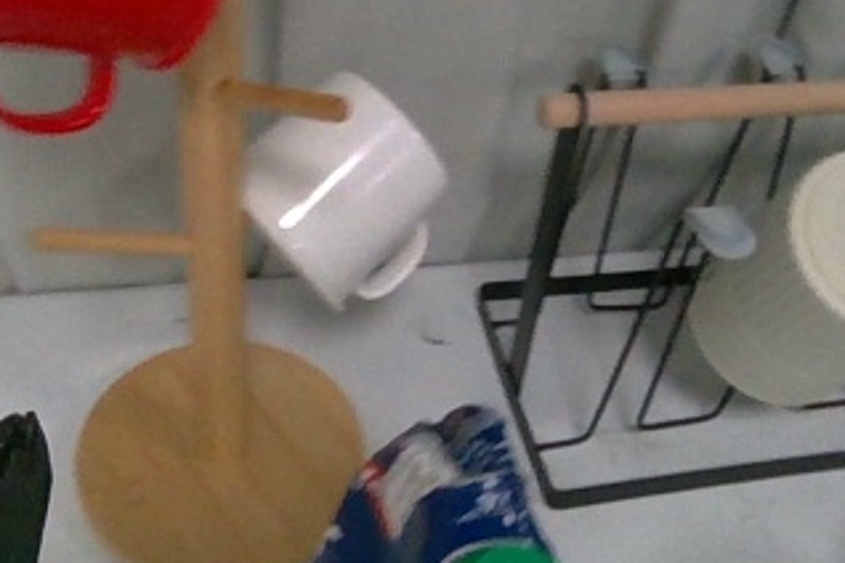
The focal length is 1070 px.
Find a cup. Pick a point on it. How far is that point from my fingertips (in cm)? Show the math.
Where the fingertips would meet: pixel (459, 426), depth ~ 10.2 cm
Cup: pixel (341, 197), depth ~ 38.0 cm
Forward = object depth - fingertip depth = 38.0 - 10.2 = 27.8 cm
Right of the fingertips ~ -1.8 cm
Down from the fingertips ~ -2.3 cm
Total distance = sqrt(forward**2 + right**2 + down**2) = sqrt(27.8**2 + (-1.8)**2 + (-2.3)**2) = 28.0 cm
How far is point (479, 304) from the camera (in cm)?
55.2
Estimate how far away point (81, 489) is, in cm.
44.2
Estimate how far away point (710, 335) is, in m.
0.442
